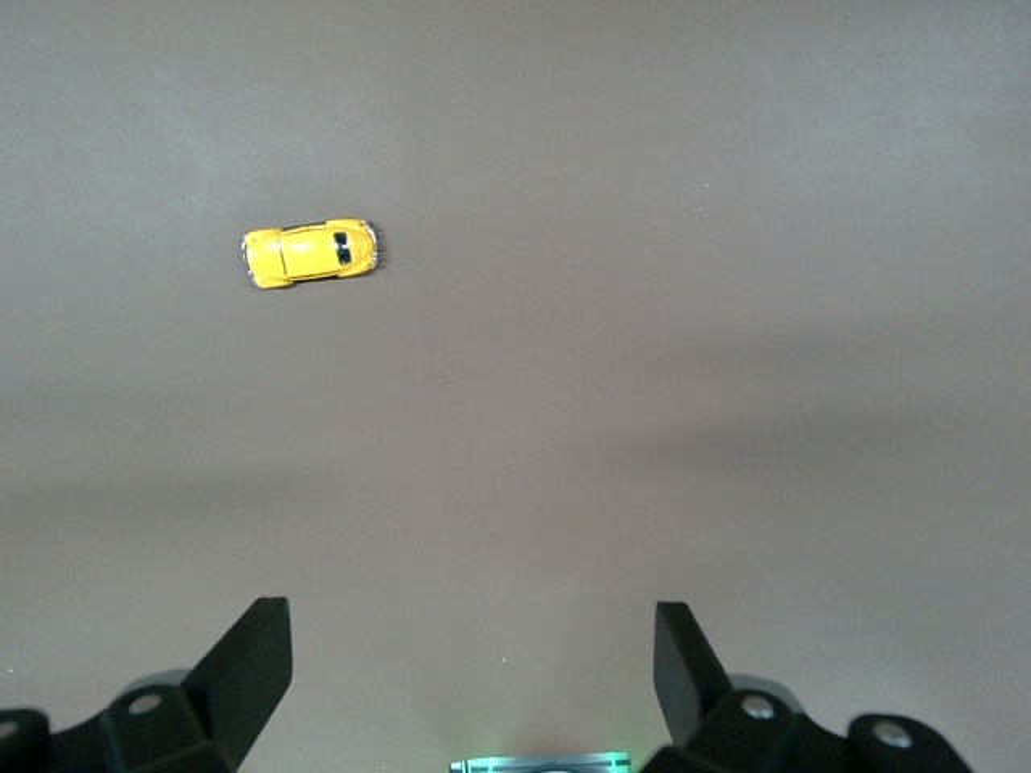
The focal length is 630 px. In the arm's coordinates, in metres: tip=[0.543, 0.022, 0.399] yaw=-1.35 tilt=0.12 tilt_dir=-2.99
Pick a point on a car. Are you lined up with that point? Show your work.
Car: pixel (331, 248)
Spot straight below the gripper: (505, 352)
Error right in the picture ≈ -0.136 m
Error up in the picture ≈ 0.091 m
Picture right, in the arm's axes = (cos(yaw), sin(yaw)) = (cos(-1.35), sin(-1.35)) = (0.219, -0.976)
Picture up, in the arm's axes = (-sin(yaw), cos(yaw)) = (0.976, 0.219)
Move = error right × picture right + error up × picture up = -0.136 × (0.219, -0.976) + 0.091 × (0.976, 0.219) = (0.059, 0.153) m
Goal = tip + move = (0.543, 0.022) + (0.059, 0.153) = (0.602, 0.175) m
Distance to move = √(0.059² + 0.153²) = 0.164 m
Lined up (within 0.02 m)? 0.164 ≥ 0.02, so no
